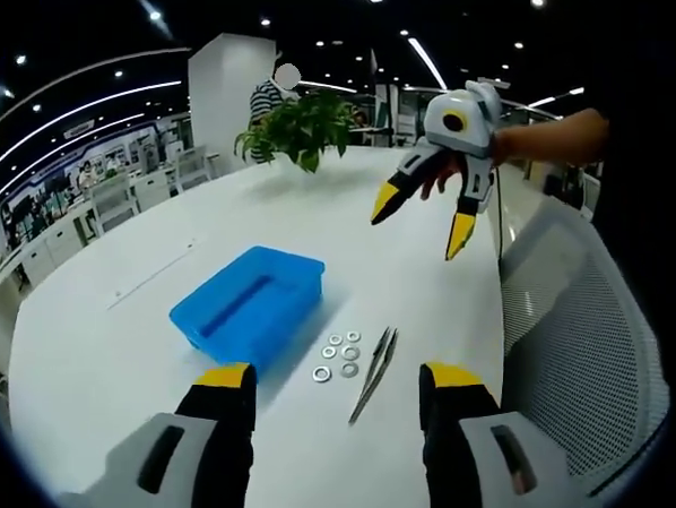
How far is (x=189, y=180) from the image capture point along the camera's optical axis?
2.294 metres

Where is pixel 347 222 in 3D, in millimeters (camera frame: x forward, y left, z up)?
(525, -21, 70)

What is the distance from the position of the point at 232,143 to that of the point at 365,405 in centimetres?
328.1

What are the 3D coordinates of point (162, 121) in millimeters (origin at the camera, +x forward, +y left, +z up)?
(3749, 4039, 3088)

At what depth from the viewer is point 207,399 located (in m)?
0.070

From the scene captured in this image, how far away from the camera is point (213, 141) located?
270.8 cm

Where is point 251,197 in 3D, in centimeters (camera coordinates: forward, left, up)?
(72.4, 27.9, 18.4)

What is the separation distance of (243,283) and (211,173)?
2.886 m

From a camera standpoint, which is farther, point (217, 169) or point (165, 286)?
point (217, 169)

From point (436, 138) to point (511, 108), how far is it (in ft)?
21.120

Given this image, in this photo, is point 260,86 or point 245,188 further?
point 260,86

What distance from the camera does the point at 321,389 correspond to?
203 millimetres

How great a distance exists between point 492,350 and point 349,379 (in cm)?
17.0

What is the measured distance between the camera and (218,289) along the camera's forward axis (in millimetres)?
282

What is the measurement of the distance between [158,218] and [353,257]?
0.709m

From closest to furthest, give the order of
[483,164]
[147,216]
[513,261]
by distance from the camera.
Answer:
[483,164] → [513,261] → [147,216]

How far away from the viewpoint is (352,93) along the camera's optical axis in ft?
15.155

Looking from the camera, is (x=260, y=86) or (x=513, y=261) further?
(x=260, y=86)

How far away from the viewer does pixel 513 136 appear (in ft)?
0.764

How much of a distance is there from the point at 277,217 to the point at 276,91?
51.87 inches

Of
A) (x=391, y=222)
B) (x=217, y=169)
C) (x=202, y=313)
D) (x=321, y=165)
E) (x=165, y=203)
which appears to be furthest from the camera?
(x=217, y=169)

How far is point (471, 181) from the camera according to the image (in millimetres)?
217

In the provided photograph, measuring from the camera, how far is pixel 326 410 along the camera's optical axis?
0.603 feet
